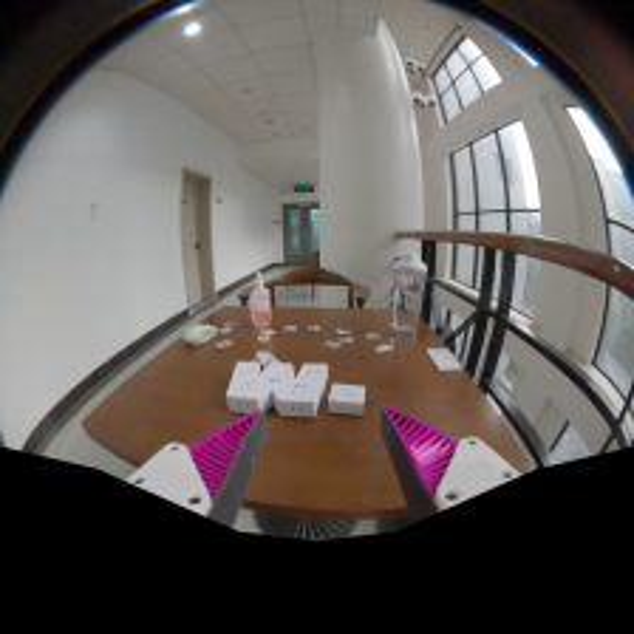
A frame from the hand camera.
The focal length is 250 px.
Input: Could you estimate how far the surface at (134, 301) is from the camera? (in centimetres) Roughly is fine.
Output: 199 cm.
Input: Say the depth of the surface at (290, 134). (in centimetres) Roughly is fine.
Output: 401 cm.
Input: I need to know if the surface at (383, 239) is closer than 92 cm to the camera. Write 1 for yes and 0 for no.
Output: 0
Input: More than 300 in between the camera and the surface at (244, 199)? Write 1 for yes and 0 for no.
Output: 0
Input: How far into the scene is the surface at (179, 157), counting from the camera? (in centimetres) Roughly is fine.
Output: 237 cm.
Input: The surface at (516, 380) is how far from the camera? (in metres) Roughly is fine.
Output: 2.60 m.
